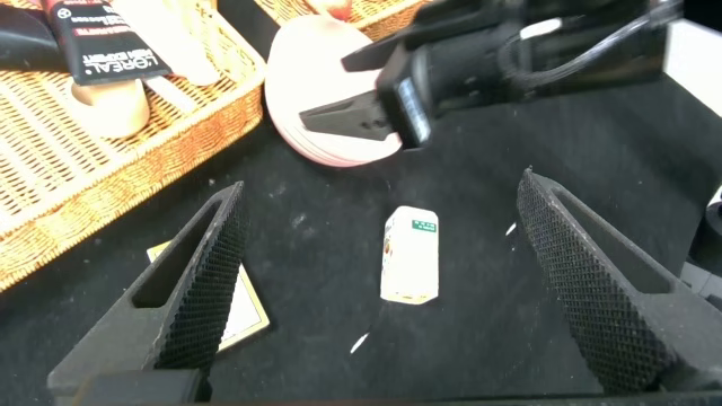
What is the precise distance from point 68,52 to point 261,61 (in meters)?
0.154

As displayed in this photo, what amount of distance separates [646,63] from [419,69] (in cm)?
11.1

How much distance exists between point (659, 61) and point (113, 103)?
376 mm

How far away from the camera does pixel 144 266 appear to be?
29.9 centimetres

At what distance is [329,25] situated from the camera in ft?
1.137

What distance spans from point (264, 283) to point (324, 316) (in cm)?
5.9

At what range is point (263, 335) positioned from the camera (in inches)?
11.77

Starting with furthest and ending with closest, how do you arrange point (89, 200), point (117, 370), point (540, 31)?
point (89, 200), point (540, 31), point (117, 370)

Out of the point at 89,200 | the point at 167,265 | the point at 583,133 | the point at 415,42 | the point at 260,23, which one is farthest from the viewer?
the point at 583,133

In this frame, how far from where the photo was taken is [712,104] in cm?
61.3

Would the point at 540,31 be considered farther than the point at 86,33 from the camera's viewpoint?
No

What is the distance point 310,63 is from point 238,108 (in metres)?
0.079

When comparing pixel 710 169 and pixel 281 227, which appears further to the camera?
pixel 710 169

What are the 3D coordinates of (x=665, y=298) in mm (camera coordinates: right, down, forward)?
(63, 20, 73)

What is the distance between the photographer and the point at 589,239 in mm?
88

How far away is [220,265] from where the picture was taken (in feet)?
0.317

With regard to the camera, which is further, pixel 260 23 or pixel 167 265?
pixel 260 23

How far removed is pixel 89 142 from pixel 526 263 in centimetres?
44.4

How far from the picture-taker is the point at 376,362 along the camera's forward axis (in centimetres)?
31.1

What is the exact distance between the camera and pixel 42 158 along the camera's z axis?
1.004ft

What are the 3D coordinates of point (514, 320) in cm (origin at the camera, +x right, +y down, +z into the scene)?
(16.0, 11.8, 35.9)

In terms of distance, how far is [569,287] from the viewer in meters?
0.094

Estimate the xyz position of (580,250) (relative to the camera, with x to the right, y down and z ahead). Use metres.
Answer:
(0.055, 0.012, 0.088)
